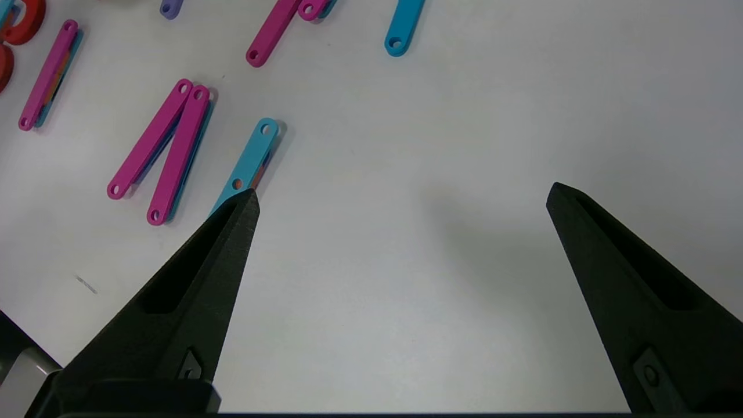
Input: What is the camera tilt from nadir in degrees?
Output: ~21°
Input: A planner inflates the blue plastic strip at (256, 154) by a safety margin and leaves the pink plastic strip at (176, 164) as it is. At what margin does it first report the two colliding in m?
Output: ~0.044 m
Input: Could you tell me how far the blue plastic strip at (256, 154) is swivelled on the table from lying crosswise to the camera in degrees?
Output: ~60°
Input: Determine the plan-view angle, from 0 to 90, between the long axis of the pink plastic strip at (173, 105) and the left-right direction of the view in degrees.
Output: ~52°
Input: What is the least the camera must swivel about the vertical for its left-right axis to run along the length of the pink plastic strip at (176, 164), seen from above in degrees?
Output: ~71°
